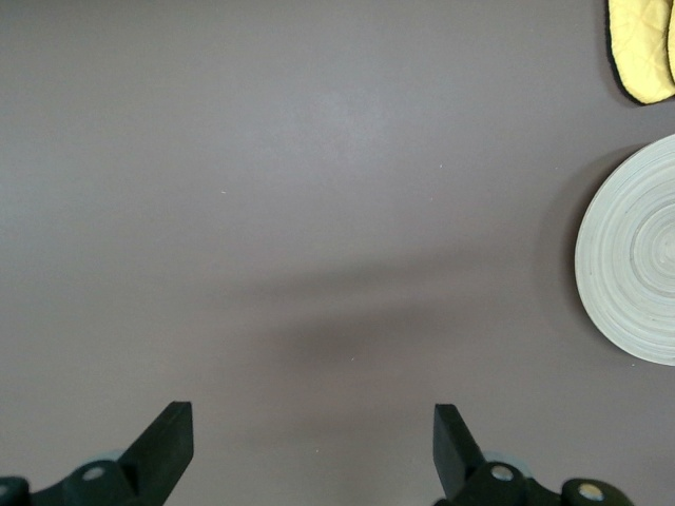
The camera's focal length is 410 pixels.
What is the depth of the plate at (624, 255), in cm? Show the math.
Real size: about 24.1 cm
Edges: (624, 161), (624, 350)
Size in pixels = 350 - 161 = 189 px
Depth = focal length * real size / size in pixels = 410 * 24.1 / 189 = 52.3 cm
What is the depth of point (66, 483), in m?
0.100
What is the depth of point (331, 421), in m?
0.578
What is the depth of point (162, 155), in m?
0.523
